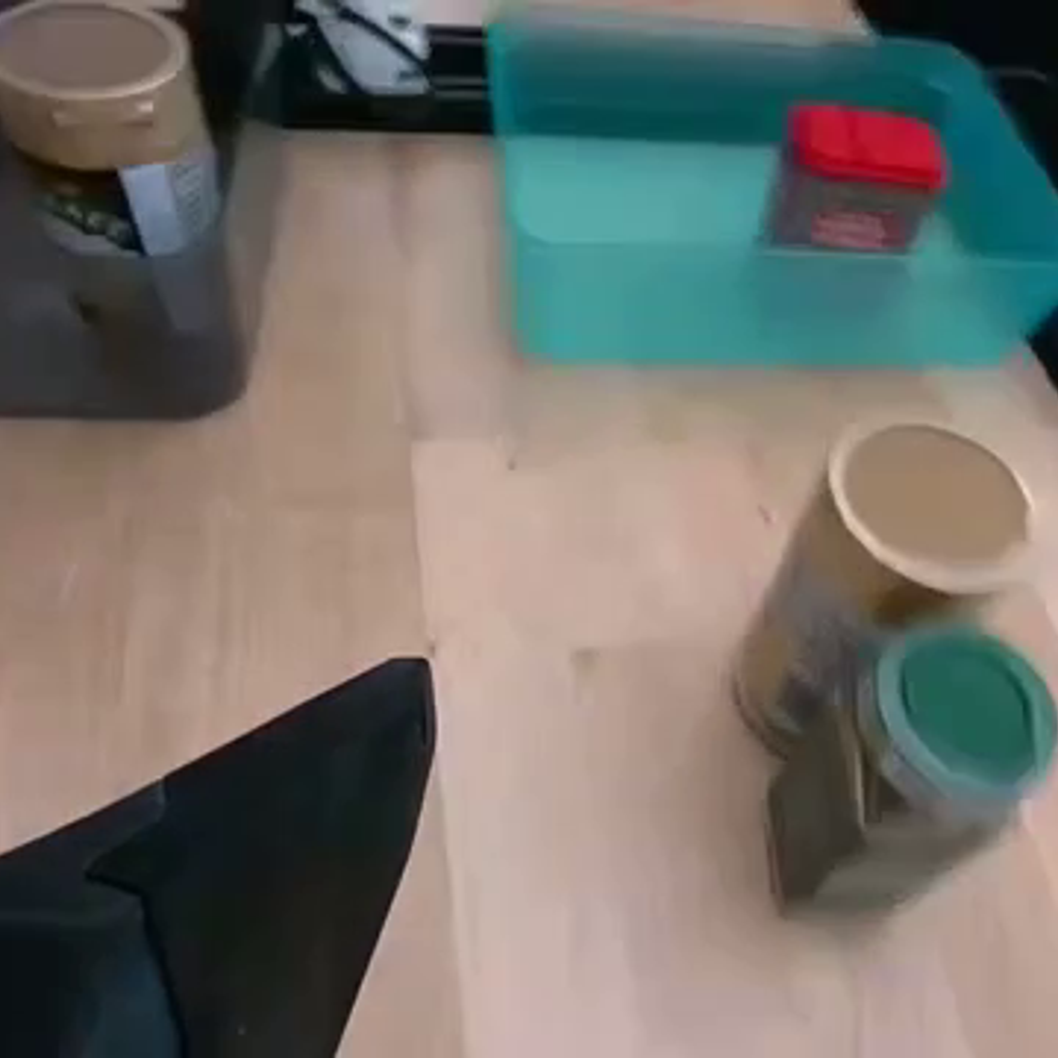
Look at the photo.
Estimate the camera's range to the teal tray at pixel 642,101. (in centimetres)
about 49.8 cm
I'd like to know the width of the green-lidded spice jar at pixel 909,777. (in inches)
about 1.9 in
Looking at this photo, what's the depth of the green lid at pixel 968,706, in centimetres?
about 21.6 cm
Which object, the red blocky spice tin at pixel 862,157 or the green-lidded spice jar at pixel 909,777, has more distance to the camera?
the red blocky spice tin
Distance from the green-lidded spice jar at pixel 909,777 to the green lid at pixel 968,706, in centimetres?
about 2.1 cm
